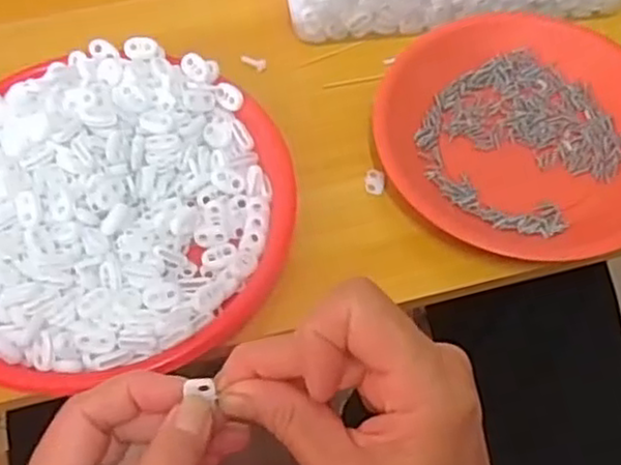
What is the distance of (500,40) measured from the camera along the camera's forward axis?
1.735ft

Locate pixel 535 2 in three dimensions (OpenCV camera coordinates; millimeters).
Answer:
(162, -165, 537)

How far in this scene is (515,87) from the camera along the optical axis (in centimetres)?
51.9

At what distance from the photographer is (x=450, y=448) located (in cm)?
24.2

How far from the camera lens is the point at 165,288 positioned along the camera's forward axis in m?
0.417

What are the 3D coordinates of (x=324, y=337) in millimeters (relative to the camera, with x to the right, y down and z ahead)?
(5, 36, 249)

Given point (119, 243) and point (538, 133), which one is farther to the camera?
point (538, 133)

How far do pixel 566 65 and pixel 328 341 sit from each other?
363 millimetres

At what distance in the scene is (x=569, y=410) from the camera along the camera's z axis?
47.6 cm

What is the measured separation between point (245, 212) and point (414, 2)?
199 millimetres

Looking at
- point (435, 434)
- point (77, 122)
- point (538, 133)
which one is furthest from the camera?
point (538, 133)

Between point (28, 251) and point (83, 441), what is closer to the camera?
point (83, 441)

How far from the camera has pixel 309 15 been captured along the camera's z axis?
51.8 cm

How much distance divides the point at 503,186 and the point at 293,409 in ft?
0.889

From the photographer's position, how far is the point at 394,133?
0.480 meters

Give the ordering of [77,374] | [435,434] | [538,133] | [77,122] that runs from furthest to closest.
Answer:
[538,133]
[77,122]
[77,374]
[435,434]

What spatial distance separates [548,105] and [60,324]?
35.0cm

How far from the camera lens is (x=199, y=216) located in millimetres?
452

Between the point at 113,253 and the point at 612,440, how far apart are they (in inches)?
13.28

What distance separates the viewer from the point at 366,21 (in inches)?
20.78

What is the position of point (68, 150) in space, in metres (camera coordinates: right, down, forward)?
(-0.147, -0.050, 0.448)

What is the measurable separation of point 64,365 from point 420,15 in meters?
0.342

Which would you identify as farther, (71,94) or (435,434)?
(71,94)
